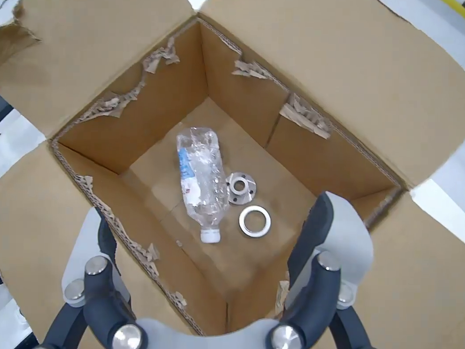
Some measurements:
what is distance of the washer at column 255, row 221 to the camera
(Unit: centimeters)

It's about 35.5 cm away.

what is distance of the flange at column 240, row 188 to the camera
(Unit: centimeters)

It's about 36.4 cm away.

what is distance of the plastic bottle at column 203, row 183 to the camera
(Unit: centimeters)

It's about 32.4 cm away.

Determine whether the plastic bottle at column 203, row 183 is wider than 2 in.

Yes

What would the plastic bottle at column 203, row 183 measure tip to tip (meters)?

It's about 0.192 m long.

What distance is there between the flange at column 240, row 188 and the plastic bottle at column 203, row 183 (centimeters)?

Estimated: 7.2 cm.

